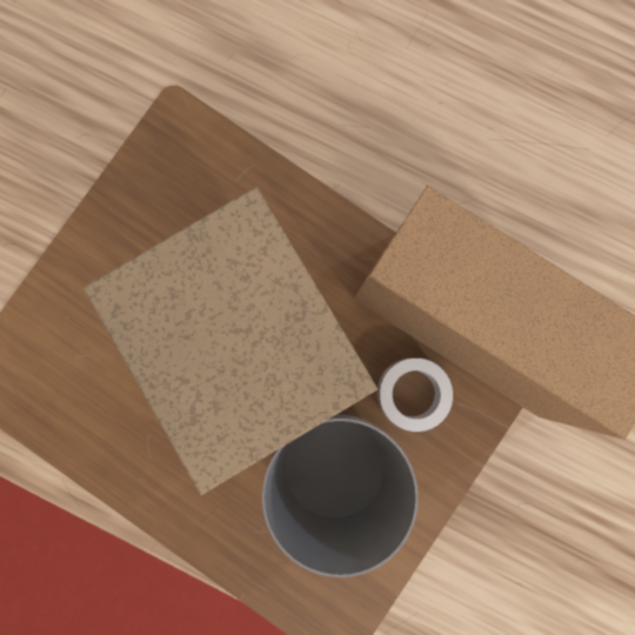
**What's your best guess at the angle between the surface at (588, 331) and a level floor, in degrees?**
approx. 0 deg

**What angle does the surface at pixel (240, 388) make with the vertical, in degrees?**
approx. 90 deg

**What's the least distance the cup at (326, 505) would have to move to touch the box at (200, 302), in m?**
approx. 0.006 meters

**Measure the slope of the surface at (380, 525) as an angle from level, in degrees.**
approx. 86 deg

